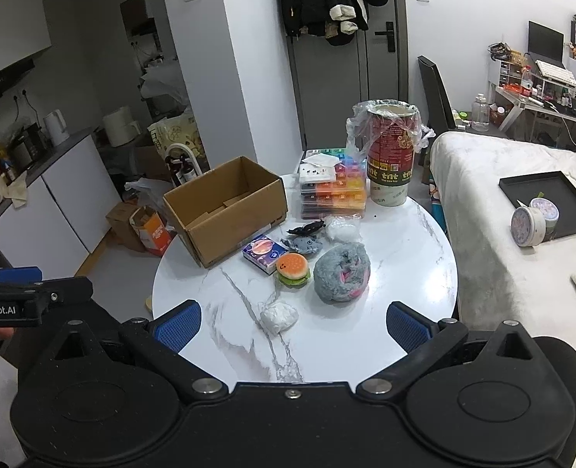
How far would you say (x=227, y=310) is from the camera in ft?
1.461

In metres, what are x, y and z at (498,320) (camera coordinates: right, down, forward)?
(0.610, 0.254, 0.646)

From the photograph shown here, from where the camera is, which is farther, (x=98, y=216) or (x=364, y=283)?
(x=98, y=216)

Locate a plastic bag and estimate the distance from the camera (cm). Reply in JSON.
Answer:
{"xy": [360, 125], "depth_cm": 50.5}

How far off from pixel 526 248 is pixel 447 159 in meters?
0.638

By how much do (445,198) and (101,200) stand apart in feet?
6.753

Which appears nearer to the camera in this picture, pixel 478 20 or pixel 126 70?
pixel 478 20

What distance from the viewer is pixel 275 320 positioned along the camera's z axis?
387 millimetres

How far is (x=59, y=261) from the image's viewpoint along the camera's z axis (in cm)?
134.8

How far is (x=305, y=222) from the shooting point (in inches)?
22.82

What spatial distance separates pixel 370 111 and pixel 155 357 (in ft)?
1.697

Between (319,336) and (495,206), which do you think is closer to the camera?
(319,336)

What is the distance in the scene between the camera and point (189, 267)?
53.0 centimetres

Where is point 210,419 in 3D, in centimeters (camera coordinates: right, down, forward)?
(-1.5, 3.6, 4.6)

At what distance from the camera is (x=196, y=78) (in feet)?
3.310

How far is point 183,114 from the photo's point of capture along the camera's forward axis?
120.1cm

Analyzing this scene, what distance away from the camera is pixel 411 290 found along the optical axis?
420 millimetres

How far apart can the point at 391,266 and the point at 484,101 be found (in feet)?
4.944
